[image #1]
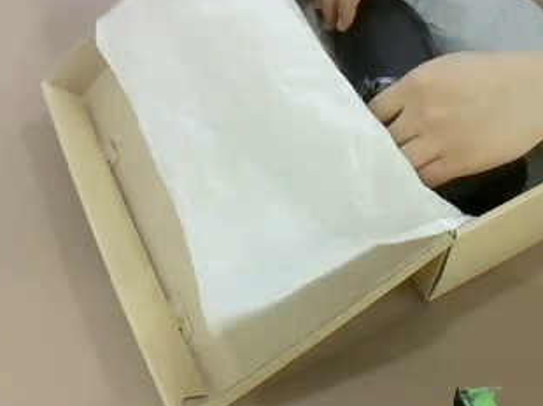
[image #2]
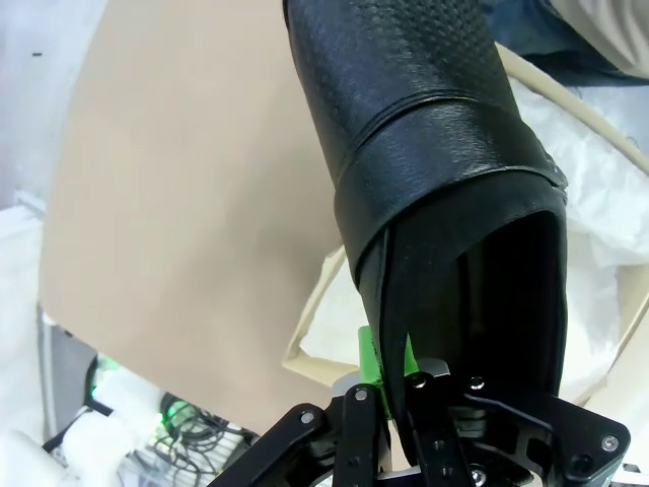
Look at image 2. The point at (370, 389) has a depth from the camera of 108 mm.
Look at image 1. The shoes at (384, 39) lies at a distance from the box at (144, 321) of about 283 mm.
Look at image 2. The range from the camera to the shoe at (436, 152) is 87 mm.
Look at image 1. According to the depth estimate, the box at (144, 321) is 442 mm from the camera.
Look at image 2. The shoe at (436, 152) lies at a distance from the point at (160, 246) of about 453 mm.
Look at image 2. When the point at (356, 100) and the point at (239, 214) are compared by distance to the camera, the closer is the point at (356, 100).
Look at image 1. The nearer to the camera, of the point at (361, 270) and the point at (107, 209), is the point at (361, 270).
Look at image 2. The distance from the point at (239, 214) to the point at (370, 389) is 364 mm.
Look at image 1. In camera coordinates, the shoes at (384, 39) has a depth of 486 mm.
